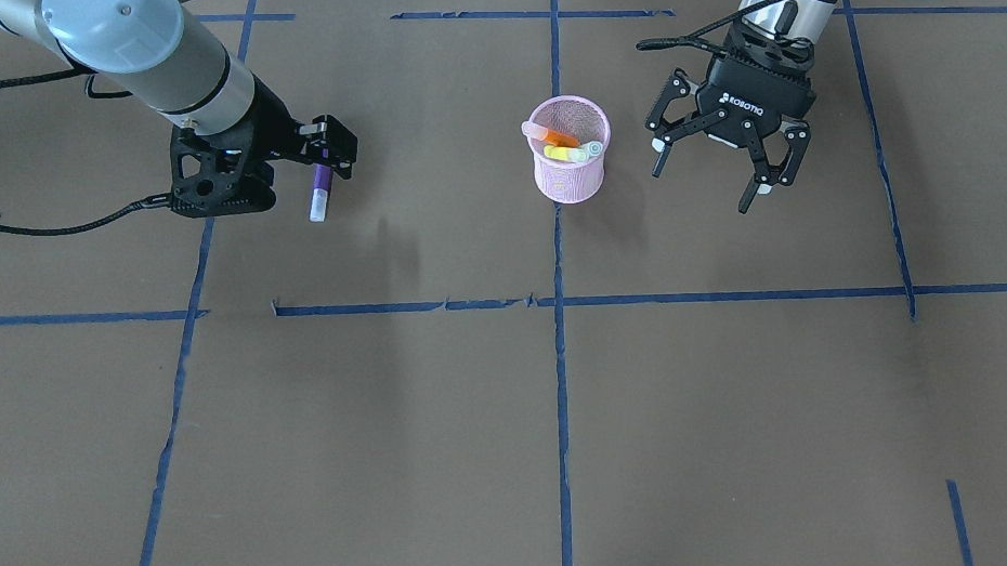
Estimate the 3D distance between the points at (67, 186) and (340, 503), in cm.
49.8
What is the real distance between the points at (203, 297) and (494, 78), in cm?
42.2
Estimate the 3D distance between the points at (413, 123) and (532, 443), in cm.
41.1
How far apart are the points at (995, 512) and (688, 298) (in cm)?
37.7
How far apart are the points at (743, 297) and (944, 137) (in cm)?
34.6
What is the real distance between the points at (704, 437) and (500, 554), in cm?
23.3
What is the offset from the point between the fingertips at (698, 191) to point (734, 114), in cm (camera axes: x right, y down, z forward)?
2.7, -6.9, -5.3
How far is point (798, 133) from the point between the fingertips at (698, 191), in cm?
11.4
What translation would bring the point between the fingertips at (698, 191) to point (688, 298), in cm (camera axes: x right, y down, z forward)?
0.0, 11.8, 10.1
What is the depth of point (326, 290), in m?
0.83
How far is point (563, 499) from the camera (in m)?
0.75
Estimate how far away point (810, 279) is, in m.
0.85
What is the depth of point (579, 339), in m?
0.82
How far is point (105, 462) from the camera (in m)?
0.75
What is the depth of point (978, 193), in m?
0.92
